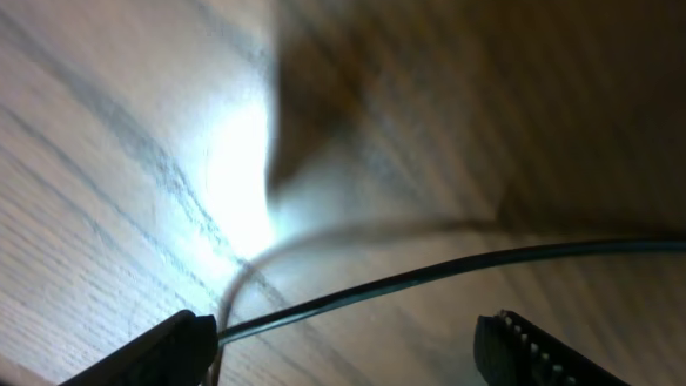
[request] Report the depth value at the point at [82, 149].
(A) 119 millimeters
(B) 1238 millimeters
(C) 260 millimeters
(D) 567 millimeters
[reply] A
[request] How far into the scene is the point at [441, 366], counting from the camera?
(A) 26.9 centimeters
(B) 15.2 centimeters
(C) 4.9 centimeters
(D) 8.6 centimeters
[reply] B
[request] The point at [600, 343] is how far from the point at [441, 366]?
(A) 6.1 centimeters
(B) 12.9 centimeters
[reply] A
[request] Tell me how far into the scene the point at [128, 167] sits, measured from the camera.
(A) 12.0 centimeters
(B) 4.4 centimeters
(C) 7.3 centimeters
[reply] A
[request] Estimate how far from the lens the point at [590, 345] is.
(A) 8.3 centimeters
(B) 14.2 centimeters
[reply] B
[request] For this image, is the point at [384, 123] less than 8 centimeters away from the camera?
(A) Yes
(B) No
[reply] B
